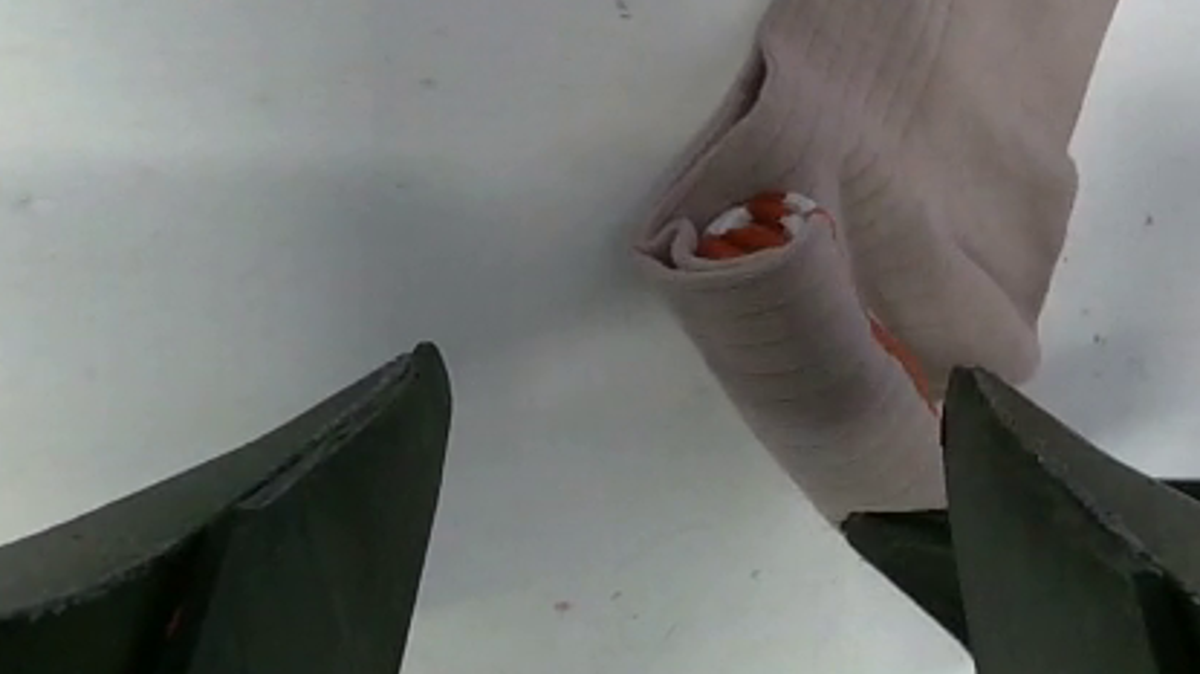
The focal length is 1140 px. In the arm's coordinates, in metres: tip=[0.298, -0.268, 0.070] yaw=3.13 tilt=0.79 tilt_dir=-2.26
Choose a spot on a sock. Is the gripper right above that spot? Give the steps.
Sock: at (837, 186)
Going straight down, the gripper lands at: (525, 267)
Gap right in the picture: about 0.062 m
Gap up in the picture: about 0.009 m
Picture right, in the arm's axes = (cos(yaw), sin(yaw)) = (cos(3.13), sin(3.13)) = (-1.000, 0.012)
Picture up, in the arm's axes = (-sin(yaw), cos(yaw)) = (-0.012, -1.000)
Move = gap right * picture right + gap up * picture up = 0.062 * (-1.000, 0.012) + 0.009 * (-0.012, -1.000) = (-0.062, -0.008) m
New position = tip + move = (0.298, -0.268) + (-0.062, -0.008) = (0.236, -0.276) m
Distance to move = sqrt((-0.062)^2 + (-0.008)^2) = 0.063 m
Lined up (within 0.02 m)? 0.063 >= 0.02, so no
